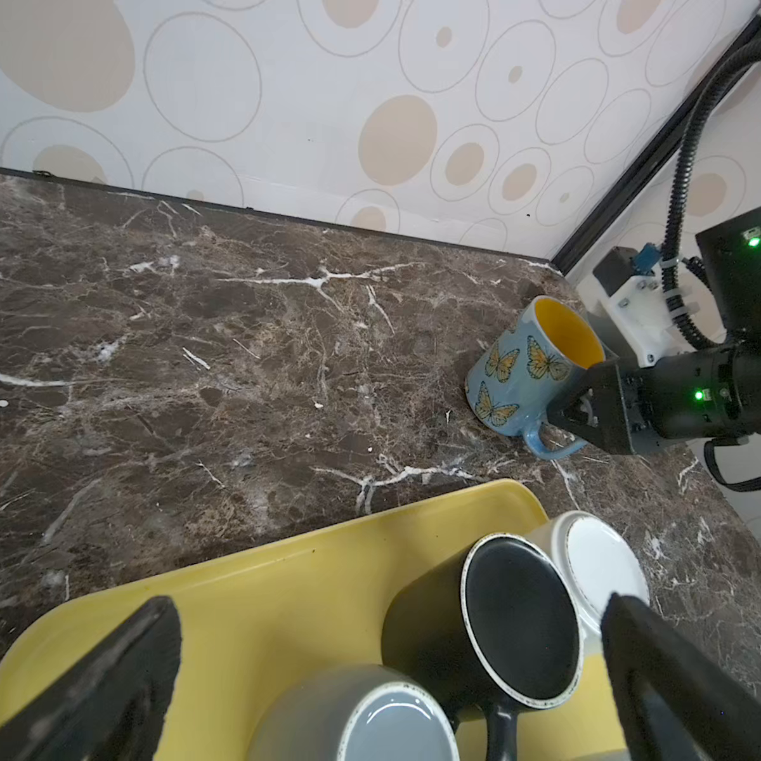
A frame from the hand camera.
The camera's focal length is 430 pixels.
Relative to the grey mug @ (370, 717), does the blue butterfly mug @ (527, 375) belong to the foreground or the background of the shot?
(1) the background
(2) the foreground
(1) the background
Rebuilding this photo as paper cutout layers, should the blue butterfly mug @ (527, 375) be placed behind the grey mug @ (370, 717)?
(1) no
(2) yes
(2) yes
Is it false or true that the grey mug @ (370, 717) lies on the side of the blue butterfly mug @ (527, 375) opposite the right?
(1) true
(2) false
(1) true
If this photo were printed as a transparency, would the blue butterfly mug @ (527, 375) appear on the left or right when viewed face-down?
(1) left
(2) right
(1) left
